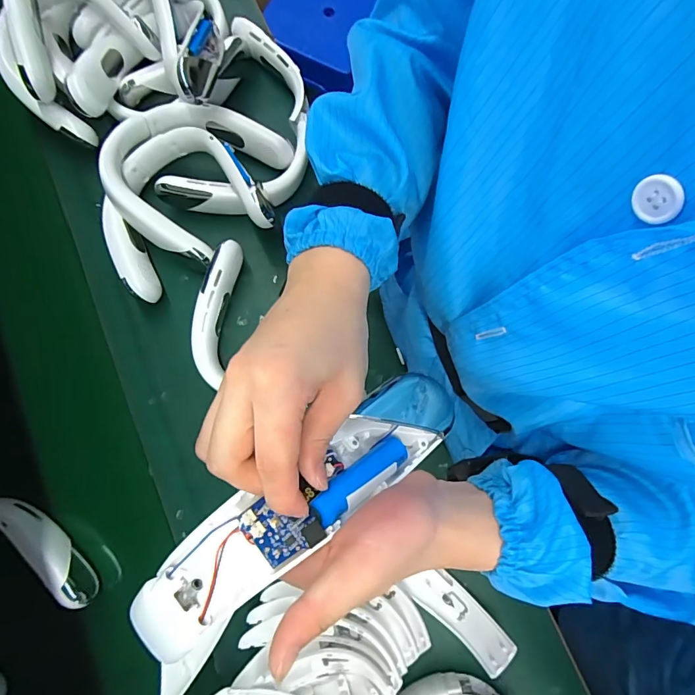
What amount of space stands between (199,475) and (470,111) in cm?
48.9

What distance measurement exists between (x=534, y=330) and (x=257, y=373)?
15.4cm

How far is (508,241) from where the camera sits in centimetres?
25.5

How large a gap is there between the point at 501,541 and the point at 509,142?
209 mm

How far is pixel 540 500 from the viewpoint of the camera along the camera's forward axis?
0.746ft

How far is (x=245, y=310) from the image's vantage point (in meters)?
0.58

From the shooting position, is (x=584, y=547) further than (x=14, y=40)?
No

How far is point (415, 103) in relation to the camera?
264 mm

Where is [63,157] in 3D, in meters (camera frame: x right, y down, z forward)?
(-0.405, -0.271, 0.592)

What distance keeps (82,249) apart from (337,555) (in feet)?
2.03

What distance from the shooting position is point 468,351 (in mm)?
285

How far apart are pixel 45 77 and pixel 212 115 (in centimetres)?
21.9

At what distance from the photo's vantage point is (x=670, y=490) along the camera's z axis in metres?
0.24

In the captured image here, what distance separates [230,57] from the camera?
1.980ft

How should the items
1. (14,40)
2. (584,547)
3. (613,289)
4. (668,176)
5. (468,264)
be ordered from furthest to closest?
(14,40)
(468,264)
(584,547)
(613,289)
(668,176)

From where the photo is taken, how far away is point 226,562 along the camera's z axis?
0.739 feet

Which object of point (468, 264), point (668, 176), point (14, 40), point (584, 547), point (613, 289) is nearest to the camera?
point (668, 176)

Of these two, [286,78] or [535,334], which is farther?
[286,78]

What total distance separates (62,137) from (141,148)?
0.425 feet

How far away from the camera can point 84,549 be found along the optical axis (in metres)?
0.54

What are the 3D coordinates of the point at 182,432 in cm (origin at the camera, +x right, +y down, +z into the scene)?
(-21.4, 11.1, 53.8)

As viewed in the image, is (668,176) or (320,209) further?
(320,209)

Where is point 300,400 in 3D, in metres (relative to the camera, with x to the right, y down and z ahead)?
(-0.021, 0.024, 0.186)
